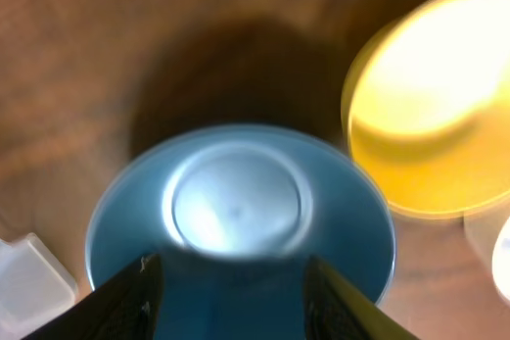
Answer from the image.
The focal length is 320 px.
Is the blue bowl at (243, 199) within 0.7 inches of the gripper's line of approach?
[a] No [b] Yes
[a] No
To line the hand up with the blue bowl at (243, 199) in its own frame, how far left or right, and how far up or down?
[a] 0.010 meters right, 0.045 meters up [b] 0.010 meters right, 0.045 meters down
[b] 0.010 meters right, 0.045 meters down
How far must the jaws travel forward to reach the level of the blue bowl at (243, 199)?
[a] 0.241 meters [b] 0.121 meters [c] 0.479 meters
[b] 0.121 meters
